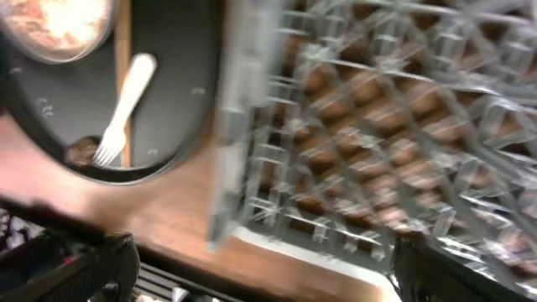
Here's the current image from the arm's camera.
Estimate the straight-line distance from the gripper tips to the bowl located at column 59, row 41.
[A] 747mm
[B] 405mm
B
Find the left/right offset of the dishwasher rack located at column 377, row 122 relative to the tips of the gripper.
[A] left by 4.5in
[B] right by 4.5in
B
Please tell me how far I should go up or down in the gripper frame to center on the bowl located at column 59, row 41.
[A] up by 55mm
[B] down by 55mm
A
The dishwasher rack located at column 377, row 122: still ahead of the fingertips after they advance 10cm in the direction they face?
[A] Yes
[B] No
A
